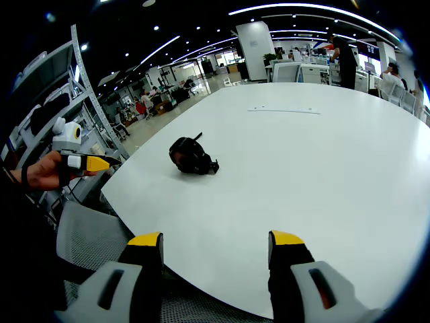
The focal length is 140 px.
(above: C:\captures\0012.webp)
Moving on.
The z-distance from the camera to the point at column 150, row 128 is 339 cm.
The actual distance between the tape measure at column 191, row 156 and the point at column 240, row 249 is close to 21 cm.
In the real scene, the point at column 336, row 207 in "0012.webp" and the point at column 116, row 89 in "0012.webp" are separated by 703 cm, point to point.
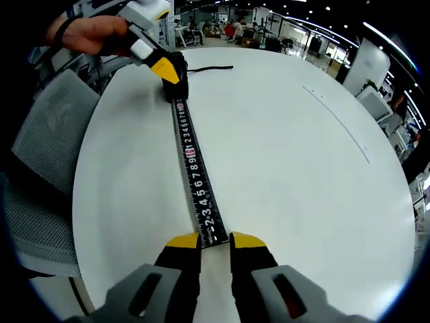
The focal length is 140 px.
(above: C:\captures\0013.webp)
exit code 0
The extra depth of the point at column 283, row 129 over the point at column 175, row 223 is 8 cm.
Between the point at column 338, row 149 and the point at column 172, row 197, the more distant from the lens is the point at column 338, row 149.
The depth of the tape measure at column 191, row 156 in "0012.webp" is 30 cm.
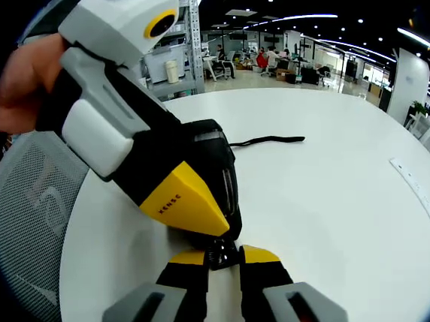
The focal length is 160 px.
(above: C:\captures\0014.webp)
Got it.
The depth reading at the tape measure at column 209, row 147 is 10 cm.
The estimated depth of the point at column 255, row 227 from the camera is 13 cm.
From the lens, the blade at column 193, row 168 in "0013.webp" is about 15 cm away.
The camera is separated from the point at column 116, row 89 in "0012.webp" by 430 cm.
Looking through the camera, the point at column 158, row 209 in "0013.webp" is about 13 cm away.
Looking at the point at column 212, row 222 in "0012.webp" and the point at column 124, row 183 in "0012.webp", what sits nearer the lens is the point at column 212, row 222 in "0012.webp".
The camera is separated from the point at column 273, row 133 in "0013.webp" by 20 cm.
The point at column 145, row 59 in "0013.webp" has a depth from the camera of 14 cm.
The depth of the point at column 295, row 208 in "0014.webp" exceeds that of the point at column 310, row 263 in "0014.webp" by 5 cm.
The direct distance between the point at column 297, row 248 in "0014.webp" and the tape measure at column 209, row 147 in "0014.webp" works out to 11 cm.
